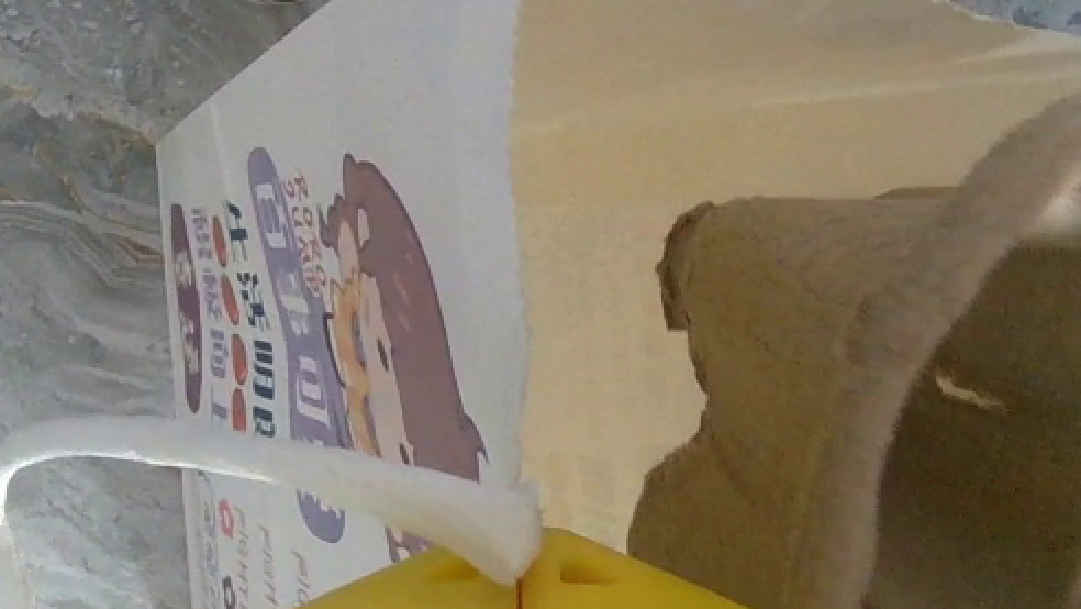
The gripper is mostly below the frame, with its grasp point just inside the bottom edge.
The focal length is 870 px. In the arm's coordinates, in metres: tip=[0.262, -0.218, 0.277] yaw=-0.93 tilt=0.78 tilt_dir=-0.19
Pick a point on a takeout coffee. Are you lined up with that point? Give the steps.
Takeout coffee: at (732, 366)
Where the gripper would land if lowered straight down: (87, 388)
Error right in the picture ≈ 0.037 m
Error up in the picture ≈ 0.021 m
Picture right, in the arm's axes = (cos(yaw), sin(yaw)) = (cos(-0.93), sin(-0.93)) = (0.598, -0.802)
Picture up, in the arm's axes = (-sin(yaw), cos(yaw)) = (0.802, 0.598)
Move = error right × picture right + error up × picture up = 0.037 × (0.598, -0.802) + 0.021 × (0.802, 0.598) = (0.039, -0.017) m
Goal = tip + move = (0.262, -0.218) + (0.039, -0.017) = (0.301, -0.235) m
Length of the move = √(0.039² + (-0.017)²) = 0.043 m
Lined up (within 0.02 m)? 0.043 ≥ 0.02, so no
